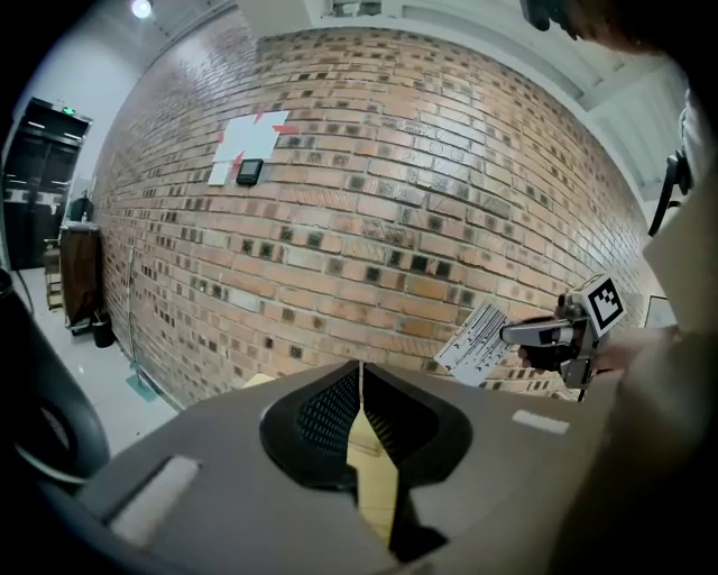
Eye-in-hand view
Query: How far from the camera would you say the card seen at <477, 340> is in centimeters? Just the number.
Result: 23.5
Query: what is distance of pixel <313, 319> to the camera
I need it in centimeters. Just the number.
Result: 49.8
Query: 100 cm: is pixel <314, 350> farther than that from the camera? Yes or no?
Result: No.
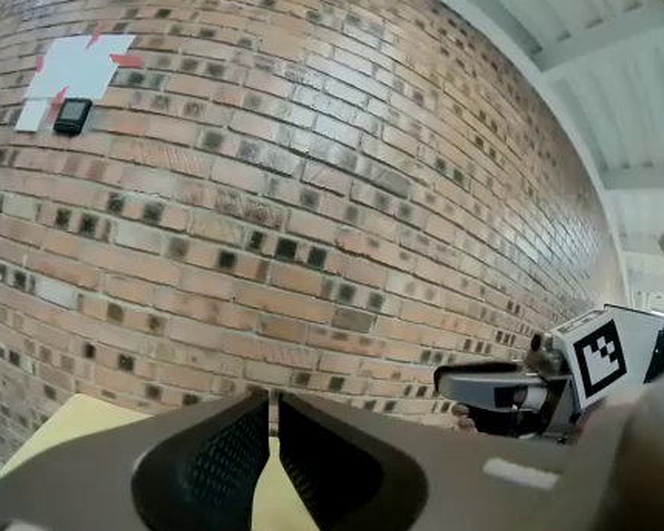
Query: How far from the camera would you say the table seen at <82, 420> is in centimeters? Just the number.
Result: 25.9
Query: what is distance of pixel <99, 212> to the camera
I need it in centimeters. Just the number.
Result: 34.2
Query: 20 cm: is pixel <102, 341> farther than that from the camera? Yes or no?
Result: Yes.
